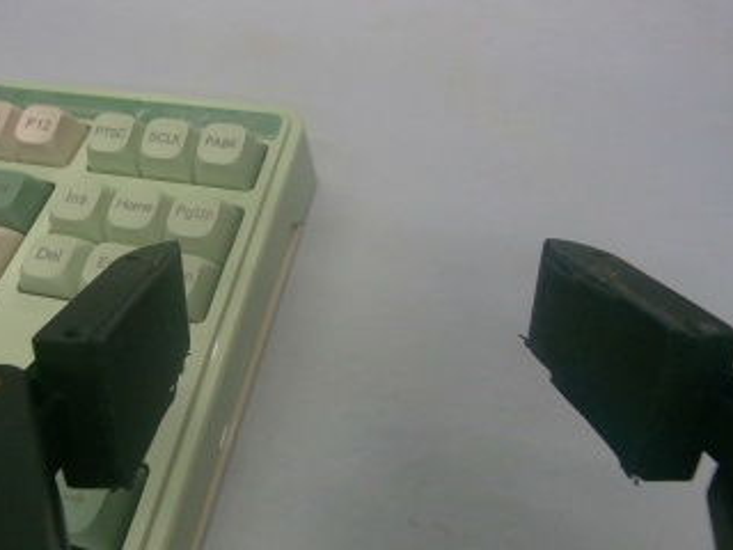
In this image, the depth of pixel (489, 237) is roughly 0.183 m.
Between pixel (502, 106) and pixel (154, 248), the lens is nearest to pixel (154, 248).
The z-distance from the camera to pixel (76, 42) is 0.251 m.
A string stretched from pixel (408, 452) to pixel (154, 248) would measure 0.089 m.
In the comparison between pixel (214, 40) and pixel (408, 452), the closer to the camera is pixel (408, 452).
